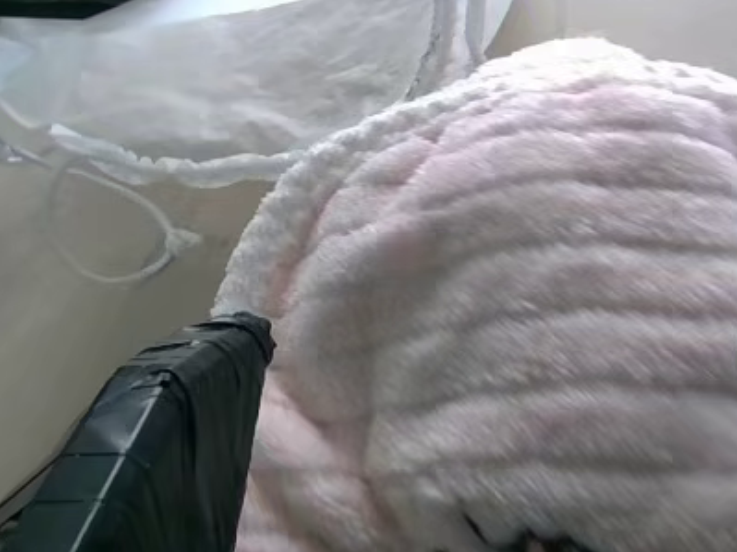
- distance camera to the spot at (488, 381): 11.1 cm
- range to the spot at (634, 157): 11.6 cm
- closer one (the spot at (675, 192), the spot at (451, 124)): The spot at (675, 192)
